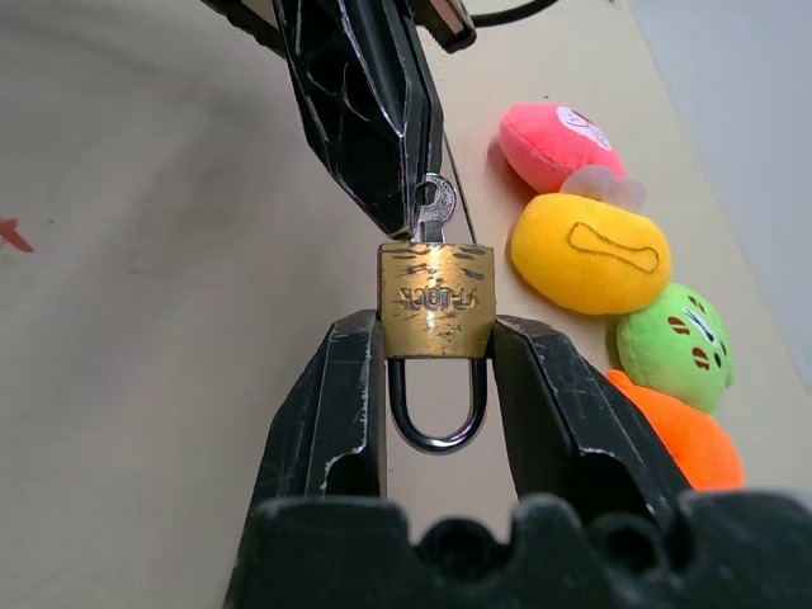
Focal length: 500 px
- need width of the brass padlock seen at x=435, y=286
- The width of the brass padlock seen at x=435, y=286 is 27 mm.
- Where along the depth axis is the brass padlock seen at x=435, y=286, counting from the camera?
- The brass padlock seen at x=435, y=286 lies at roughly 112 mm from the camera.
